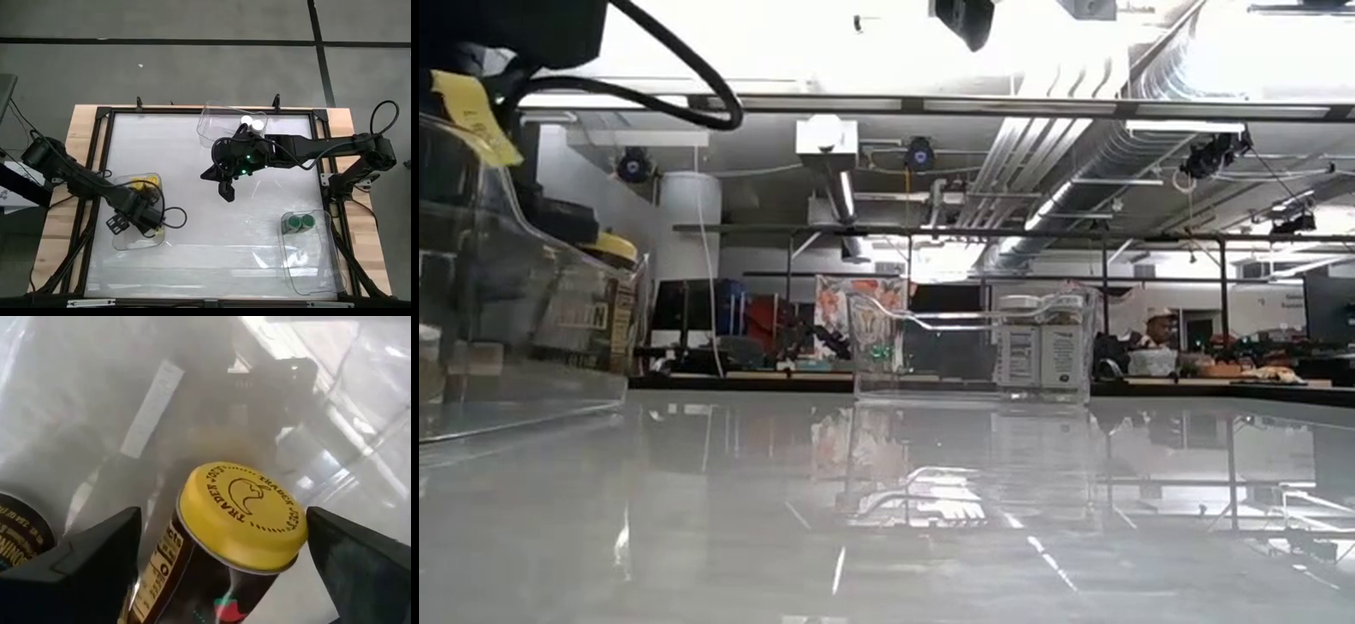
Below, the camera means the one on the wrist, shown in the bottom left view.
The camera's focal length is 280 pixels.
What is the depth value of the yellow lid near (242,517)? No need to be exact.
about 89 millimeters
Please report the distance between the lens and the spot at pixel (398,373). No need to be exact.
about 129 millimeters
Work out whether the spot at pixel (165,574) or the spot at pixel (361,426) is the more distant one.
the spot at pixel (361,426)
